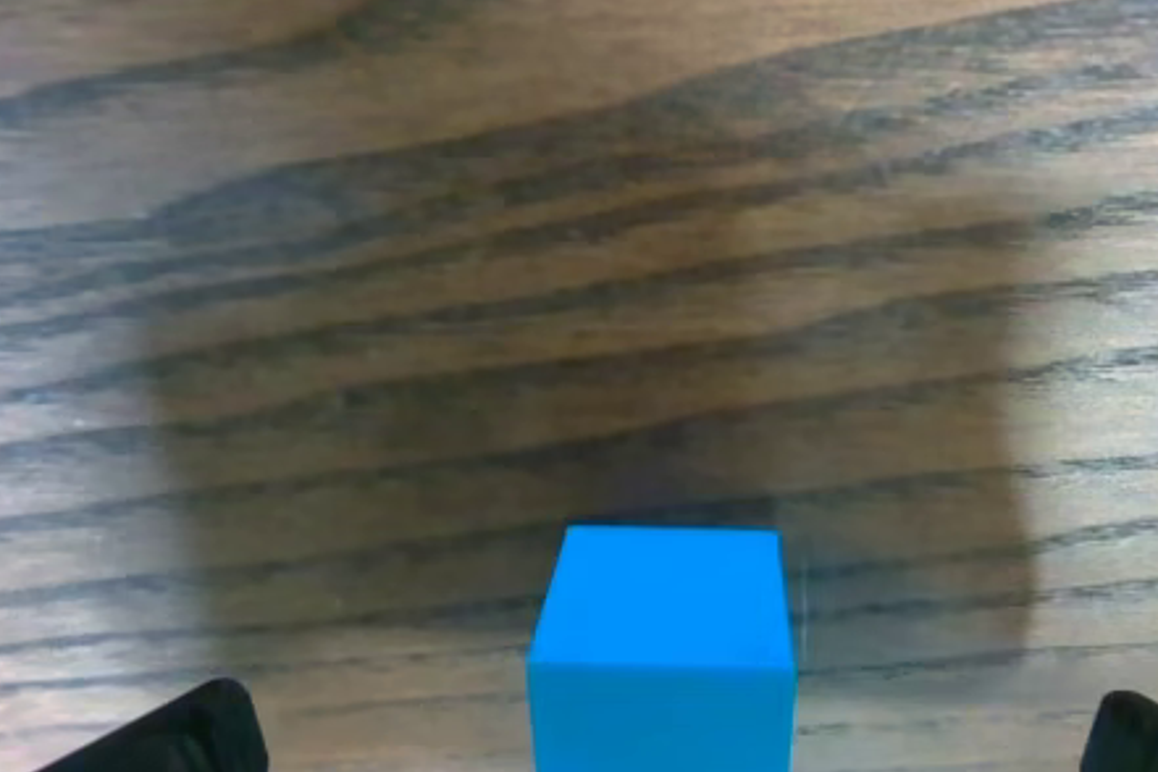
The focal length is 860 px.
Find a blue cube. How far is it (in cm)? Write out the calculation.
Pixel: (663, 649)
Endpoints: (529, 691), (794, 691)
Size in pixels = 794 - 529 = 265 px
Physical size ≈ 2.5 cm
Distance = focal length × physical size / size in pixels = 860 × 2.5 / 265 = 8.1 cm
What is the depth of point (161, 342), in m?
0.10
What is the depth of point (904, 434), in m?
0.10
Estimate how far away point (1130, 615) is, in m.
0.11
